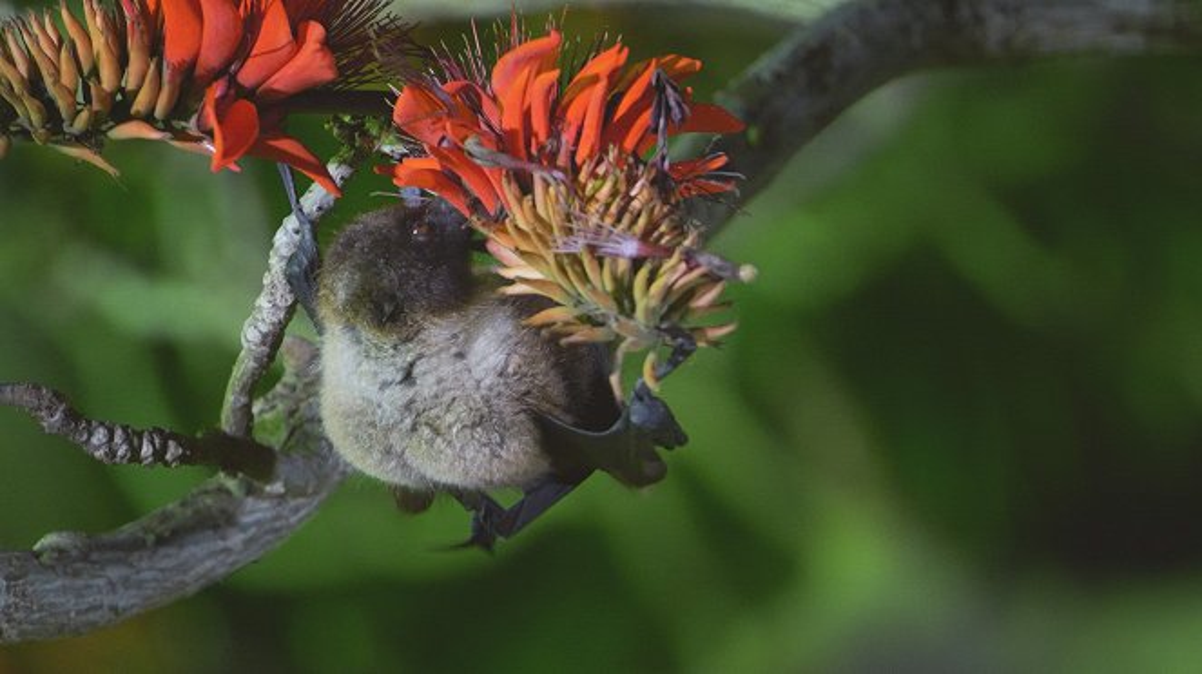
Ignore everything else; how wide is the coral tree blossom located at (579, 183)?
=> 11.9 centimeters
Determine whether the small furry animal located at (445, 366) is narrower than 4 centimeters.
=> No
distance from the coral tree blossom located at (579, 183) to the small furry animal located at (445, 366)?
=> 13.6 centimeters
